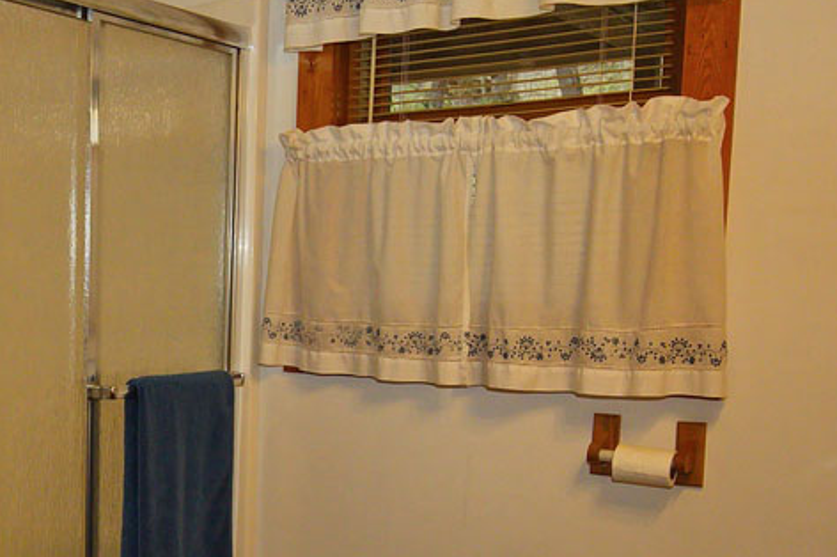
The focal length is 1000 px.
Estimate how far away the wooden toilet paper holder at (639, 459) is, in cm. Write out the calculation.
Endpoints: (586, 447), (705, 457)
Real size ≈ 24.5 cm
Size in pixels = √((705 − 586)² + (457 − 447)²) = 119 px
Depth = focal length × real size / size in pixels = 1000 × 24.5 / 119 = 205.9 cm
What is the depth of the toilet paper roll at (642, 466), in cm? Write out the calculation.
Endpoints: (610, 463), (674, 469)
Real size ≈ 12.9 cm
Size in pixels = √((674 − 610)² + (469 − 463)²) = 64 px
Depth = focal length × real size / size in pixels = 1000 × 12.9 / 64 = 201.6 cm
